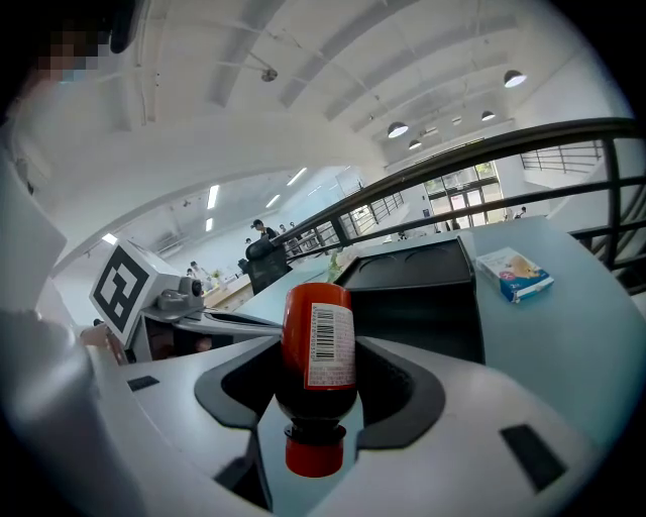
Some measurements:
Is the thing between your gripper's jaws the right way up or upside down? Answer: It is upside down, with its cap pointing downward.
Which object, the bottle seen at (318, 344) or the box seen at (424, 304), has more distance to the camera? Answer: box
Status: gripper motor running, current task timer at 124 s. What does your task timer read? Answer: 124 s
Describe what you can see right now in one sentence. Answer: A gripper holds a dark bottle with a red label over a pale table with a black tray and a small blue-and-white box, in a bright white hall with a dark railing and people in the background.
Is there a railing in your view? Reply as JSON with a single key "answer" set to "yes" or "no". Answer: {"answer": "yes"}
